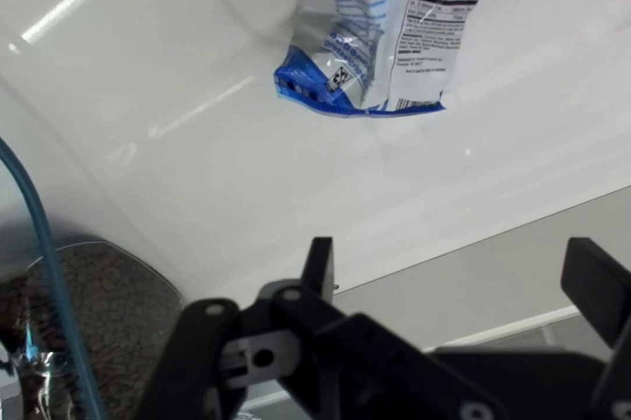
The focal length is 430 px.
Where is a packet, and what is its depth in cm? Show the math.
Position in the image: (381, 55)
Edges: (284, 58), (456, 58)
Size in pixels = 456 - 284 = 172 px
True size ≈ 10.8 cm
Distance = focal length × true size / size in pixels = 430 × 10.8 / 172 = 27.0 cm
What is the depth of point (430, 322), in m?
0.45
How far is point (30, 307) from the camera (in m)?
0.34
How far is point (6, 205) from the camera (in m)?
0.38
